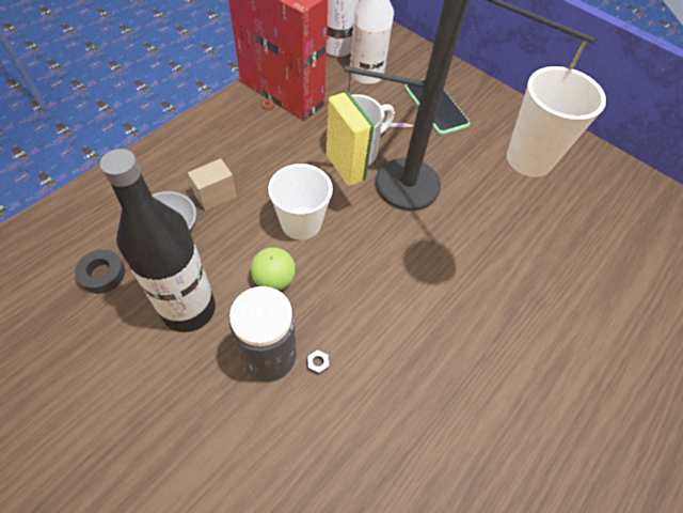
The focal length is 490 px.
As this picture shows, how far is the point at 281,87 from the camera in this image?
2.867 feet

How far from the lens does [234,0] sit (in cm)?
79.9

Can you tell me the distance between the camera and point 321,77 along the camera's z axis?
863mm

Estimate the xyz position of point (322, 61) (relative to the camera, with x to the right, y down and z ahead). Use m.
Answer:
(-0.032, -0.334, 0.837)

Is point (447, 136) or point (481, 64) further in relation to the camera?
point (481, 64)

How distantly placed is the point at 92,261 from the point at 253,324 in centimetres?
31.6

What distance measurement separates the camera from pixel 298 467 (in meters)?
0.59

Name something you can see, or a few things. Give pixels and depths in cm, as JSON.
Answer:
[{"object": "jar", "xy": [264, 332], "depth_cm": 53.4}, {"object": "bottle", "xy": [158, 248], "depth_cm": 50.9}, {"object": "nut", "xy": [322, 358], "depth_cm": 65.7}, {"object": "block", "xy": [212, 184], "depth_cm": 74.6}]

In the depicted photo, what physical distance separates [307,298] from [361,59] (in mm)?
492

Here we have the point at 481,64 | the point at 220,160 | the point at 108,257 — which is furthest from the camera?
the point at 481,64

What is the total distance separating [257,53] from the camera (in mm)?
853

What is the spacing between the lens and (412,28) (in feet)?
3.48

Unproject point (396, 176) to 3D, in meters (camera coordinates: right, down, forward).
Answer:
(0.093, -0.134, 0.825)

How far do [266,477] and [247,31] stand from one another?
2.282 feet

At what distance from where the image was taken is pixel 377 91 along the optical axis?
0.96 meters

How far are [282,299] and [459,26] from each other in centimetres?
38.0

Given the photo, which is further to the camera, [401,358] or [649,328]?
[649,328]

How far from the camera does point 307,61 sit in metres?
0.80
